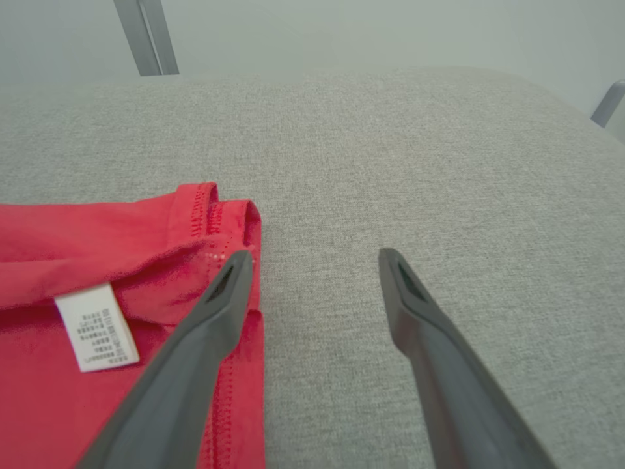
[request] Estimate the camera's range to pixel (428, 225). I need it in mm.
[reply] 183
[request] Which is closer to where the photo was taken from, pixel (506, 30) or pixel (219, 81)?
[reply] pixel (219, 81)
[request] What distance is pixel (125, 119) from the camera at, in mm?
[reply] 250
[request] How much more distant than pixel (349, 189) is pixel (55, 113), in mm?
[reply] 59
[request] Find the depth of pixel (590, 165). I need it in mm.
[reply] 234
